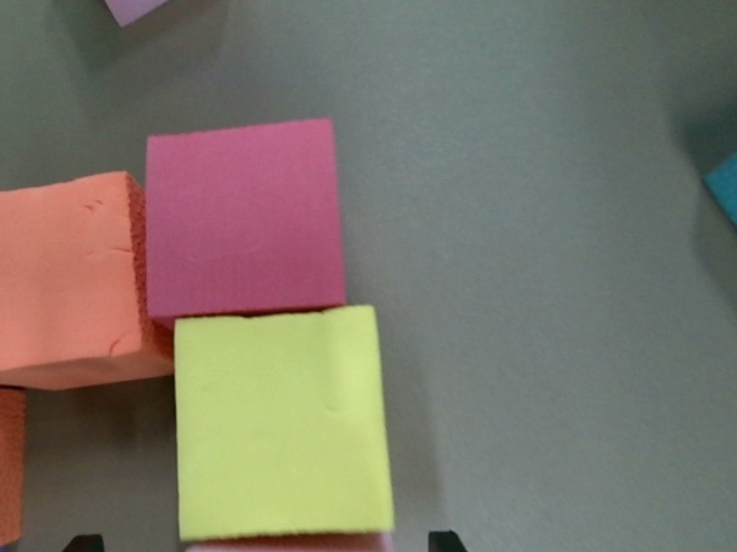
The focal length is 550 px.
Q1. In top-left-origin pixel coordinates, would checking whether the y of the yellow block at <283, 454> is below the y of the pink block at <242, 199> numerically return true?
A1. No

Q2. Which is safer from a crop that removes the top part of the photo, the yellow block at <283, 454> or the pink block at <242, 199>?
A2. The yellow block

